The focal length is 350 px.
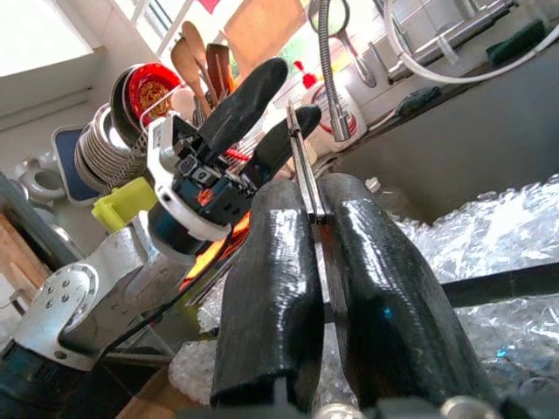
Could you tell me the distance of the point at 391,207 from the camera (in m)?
0.589

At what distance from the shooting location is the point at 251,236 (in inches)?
2.73

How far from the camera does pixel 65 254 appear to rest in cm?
43.2

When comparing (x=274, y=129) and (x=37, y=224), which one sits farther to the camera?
(x=37, y=224)

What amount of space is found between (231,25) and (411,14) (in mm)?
351

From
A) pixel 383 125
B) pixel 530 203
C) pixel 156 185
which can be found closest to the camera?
pixel 530 203

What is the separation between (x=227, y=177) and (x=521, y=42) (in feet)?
1.399

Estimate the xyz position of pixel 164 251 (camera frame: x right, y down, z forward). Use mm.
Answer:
(-80, 34, 243)

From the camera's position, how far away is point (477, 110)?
49.1 centimetres

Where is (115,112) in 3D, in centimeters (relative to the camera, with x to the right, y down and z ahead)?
(-32.5, -18.0, 68.8)

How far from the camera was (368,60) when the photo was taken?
61.5cm

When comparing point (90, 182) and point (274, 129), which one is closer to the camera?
point (274, 129)

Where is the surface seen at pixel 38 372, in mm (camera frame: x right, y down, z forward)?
(-170, 119, 243)

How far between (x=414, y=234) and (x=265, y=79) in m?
0.129

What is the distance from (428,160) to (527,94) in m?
0.159

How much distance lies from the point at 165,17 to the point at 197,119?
11.26 inches

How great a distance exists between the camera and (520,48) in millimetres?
435

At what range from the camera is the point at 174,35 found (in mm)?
783

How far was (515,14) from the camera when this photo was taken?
0.444 m

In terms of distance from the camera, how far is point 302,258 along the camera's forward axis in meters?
0.062

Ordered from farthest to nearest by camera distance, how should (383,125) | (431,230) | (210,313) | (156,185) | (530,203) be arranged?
(383,125)
(210,313)
(156,185)
(431,230)
(530,203)

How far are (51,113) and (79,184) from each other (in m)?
0.218

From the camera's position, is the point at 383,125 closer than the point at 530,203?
No
